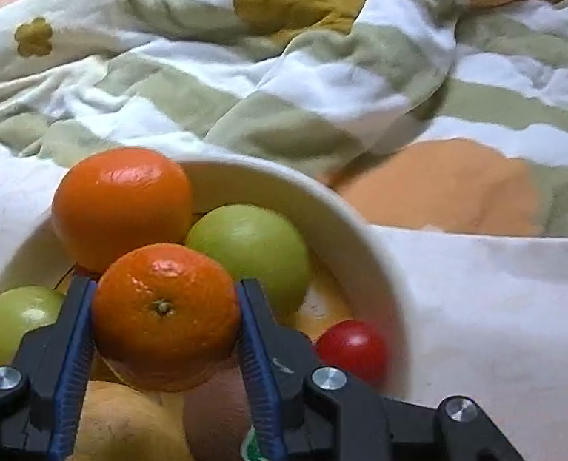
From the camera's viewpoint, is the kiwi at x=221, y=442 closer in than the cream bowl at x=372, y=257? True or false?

True.

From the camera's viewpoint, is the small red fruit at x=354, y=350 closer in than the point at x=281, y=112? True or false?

True.

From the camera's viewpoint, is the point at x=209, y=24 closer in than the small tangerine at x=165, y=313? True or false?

False.

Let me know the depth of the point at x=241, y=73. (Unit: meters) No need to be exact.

0.51 meters.

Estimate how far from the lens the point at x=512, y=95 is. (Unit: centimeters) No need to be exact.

48 centimeters.

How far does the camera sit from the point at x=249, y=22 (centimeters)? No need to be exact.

52 centimeters.

